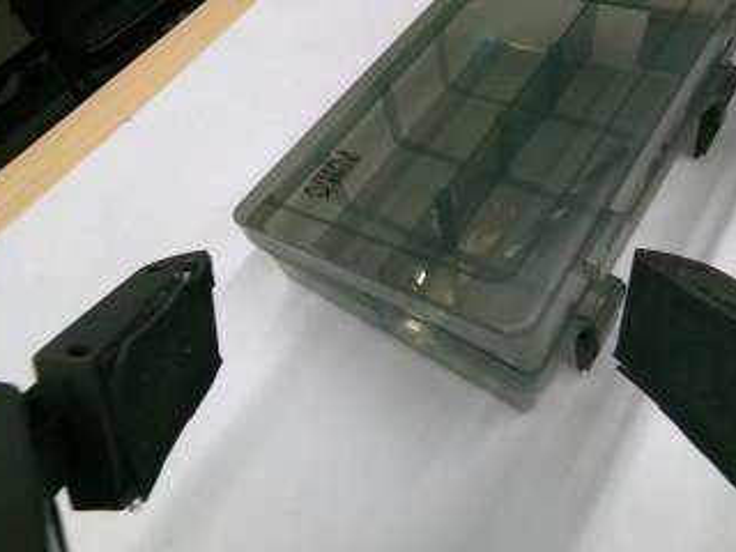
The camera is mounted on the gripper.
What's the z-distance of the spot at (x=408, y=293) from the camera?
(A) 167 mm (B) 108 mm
A
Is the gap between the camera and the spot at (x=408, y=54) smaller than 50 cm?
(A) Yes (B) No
A
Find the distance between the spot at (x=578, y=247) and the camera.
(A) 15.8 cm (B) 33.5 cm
A
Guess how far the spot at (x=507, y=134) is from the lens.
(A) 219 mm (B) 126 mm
A
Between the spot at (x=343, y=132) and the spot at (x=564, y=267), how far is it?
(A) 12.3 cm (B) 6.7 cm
A
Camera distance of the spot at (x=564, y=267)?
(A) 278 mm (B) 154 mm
B
